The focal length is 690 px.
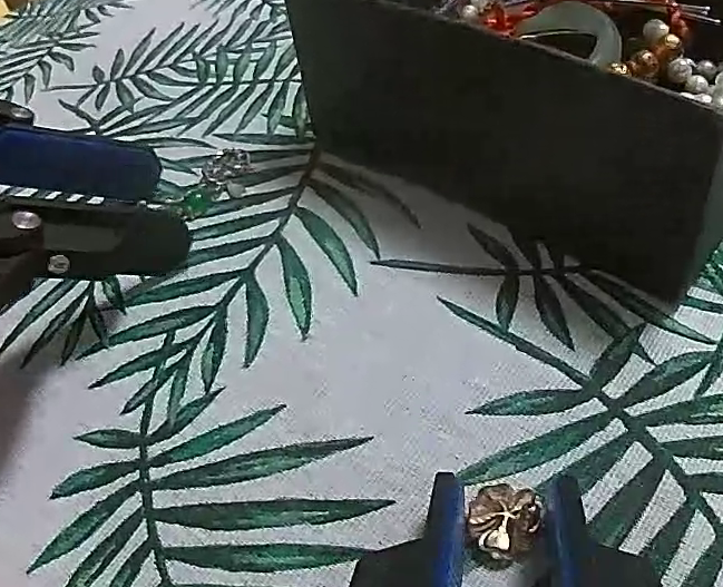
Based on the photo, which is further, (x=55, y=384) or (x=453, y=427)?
(x=55, y=384)

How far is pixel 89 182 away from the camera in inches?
7.78

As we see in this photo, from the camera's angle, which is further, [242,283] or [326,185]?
[326,185]

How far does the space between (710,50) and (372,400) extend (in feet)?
0.579

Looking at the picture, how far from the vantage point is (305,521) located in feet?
0.432

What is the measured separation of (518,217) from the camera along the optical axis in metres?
0.172

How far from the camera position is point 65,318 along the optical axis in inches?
7.17

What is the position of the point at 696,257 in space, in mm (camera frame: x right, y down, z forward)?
(75, -9, 142)

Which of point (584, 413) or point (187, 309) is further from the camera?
point (187, 309)

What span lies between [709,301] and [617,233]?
30mm

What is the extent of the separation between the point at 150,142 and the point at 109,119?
32mm

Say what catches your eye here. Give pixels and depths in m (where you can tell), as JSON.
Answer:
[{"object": "small gold flower brooch", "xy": [501, 522], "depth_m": 0.120}, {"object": "bracelet", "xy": [227, 174]}]

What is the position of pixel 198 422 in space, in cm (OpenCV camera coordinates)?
(-3.8, 2.9, 15.2)

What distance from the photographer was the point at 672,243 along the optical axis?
0.456 ft

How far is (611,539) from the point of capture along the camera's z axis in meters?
0.118

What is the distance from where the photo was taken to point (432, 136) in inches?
6.90

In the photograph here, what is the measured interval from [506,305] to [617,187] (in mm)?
39

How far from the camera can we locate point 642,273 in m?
0.152
